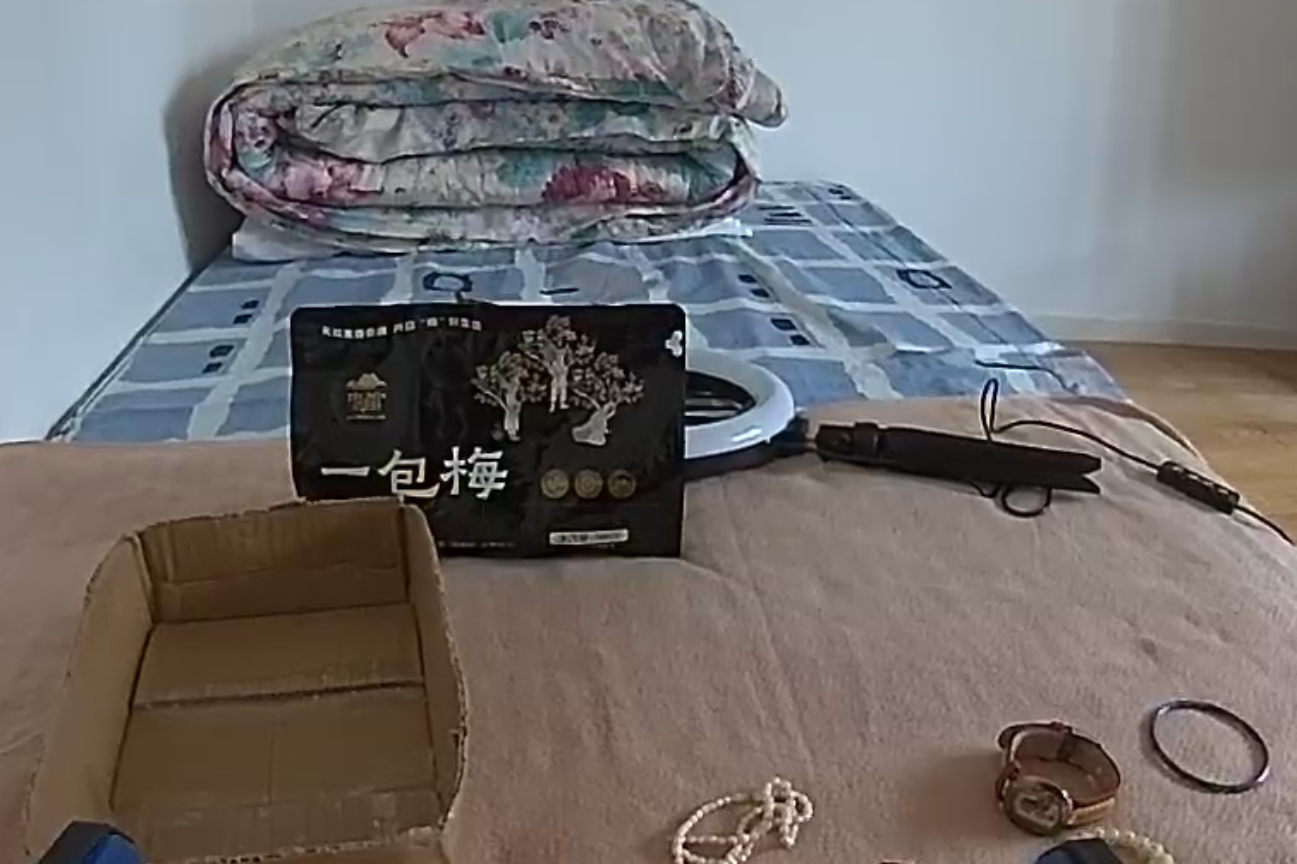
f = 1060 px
Operator: Horizontal centring check: should the cardboard box @ x=258, y=705 move left or right, with the camera held still?
Robot: right
Operator: Look at the black snack bag @ x=535, y=426: is the cardboard box @ x=258, y=705 to its left or its right in the photo?
Robot: left
Operator: If you start at the cardboard box @ x=258, y=705 and move toward the black snack bag @ x=535, y=426 in the picture, do you go down or up?
Robot: up
Operator: width of the black snack bag @ x=535, y=426 less than 200 mm? (Y/N)
Robot: Y
